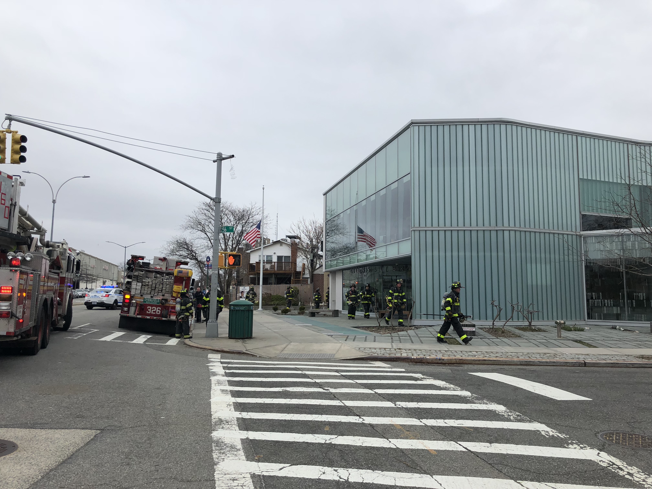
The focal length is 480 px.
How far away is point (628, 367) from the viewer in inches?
446

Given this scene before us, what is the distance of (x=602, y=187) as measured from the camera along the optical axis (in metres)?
21.4

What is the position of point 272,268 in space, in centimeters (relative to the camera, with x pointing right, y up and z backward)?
(-688, -316, -6156)

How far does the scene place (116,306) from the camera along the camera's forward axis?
117 feet

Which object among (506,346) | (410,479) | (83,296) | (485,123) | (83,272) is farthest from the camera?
(83,296)

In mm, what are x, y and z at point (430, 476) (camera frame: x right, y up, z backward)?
(928, -2069, -4254)

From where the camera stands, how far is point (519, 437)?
543 centimetres

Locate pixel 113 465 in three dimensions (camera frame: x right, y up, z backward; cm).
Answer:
(-196, -204, -441)

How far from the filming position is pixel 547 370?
10586 millimetres

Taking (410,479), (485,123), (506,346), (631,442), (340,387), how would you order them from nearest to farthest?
(410,479)
(631,442)
(340,387)
(506,346)
(485,123)

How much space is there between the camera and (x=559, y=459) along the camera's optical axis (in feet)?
15.5

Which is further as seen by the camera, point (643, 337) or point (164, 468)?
point (643, 337)

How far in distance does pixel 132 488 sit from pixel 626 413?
641 centimetres

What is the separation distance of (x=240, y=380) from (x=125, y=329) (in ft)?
36.8

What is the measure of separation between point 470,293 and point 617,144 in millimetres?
10434

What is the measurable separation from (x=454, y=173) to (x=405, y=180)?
7.04 feet

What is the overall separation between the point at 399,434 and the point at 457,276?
14.4 m

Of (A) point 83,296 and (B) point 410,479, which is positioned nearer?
(B) point 410,479

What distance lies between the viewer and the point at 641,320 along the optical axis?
19.5 meters

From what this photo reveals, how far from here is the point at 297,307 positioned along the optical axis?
41.4 meters

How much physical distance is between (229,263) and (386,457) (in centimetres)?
1242

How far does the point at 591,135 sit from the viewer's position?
21234mm

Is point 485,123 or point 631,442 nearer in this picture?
point 631,442
